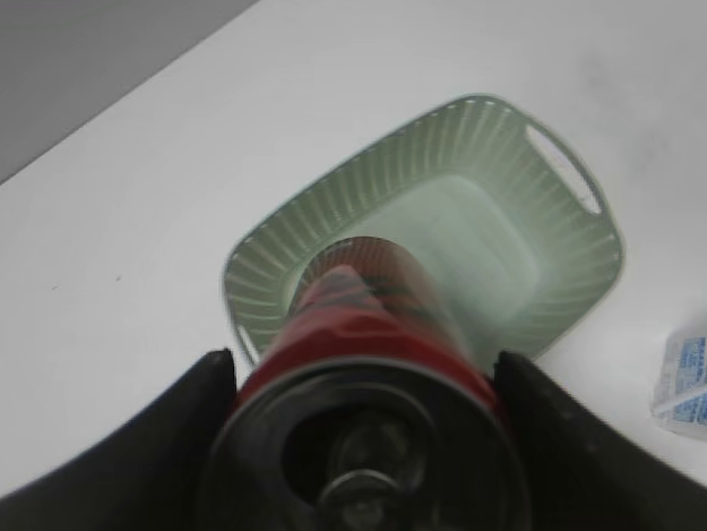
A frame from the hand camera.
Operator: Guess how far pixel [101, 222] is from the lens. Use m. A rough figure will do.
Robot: around 0.42 metres
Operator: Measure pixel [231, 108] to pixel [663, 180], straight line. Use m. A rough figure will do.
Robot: around 0.33 metres
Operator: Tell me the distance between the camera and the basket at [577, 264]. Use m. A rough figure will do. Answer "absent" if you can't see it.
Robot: around 0.35 metres
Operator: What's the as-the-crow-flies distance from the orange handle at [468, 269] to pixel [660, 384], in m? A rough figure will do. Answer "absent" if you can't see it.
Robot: absent
